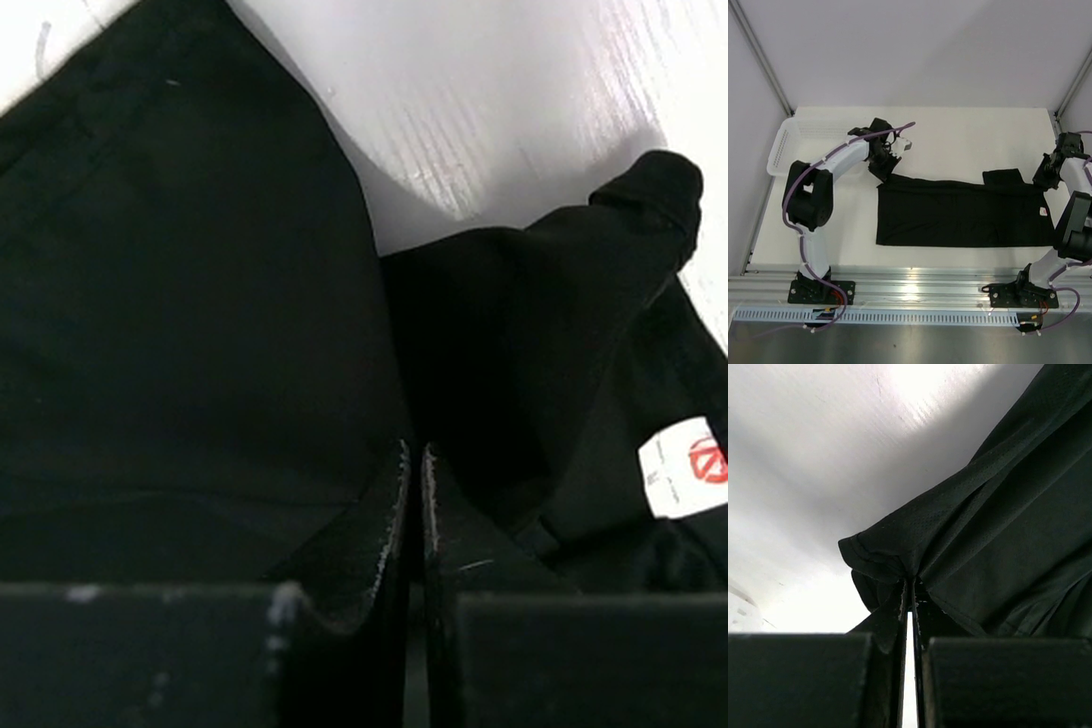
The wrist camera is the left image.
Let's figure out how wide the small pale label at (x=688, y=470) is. approximately 2 cm
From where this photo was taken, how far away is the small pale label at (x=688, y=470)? approximately 21 cm
